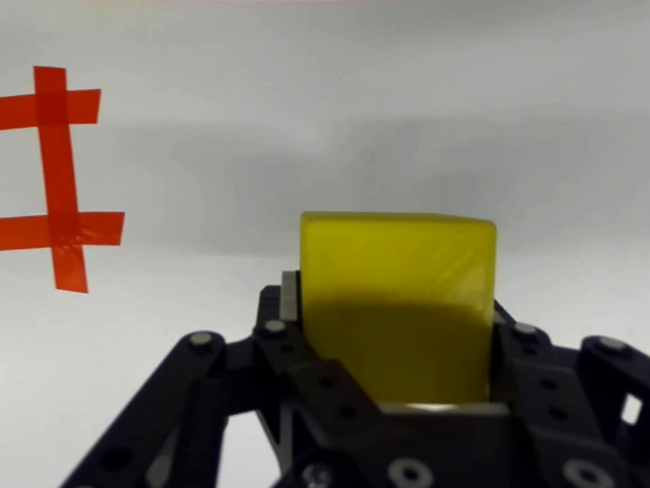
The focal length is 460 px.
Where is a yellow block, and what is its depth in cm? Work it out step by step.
Location: (394, 267)
Edges: (302, 306), (492, 309)
Size in pixels = √((492 - 302)² + (309 - 306)²) = 190 px
Physical size ≈ 5.2 cm
Depth = focal length × physical size / size in pixels = 460 × 5.2 / 190 = 12.6 cm
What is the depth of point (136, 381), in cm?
25.9
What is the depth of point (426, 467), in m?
0.071
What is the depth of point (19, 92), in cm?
25.4
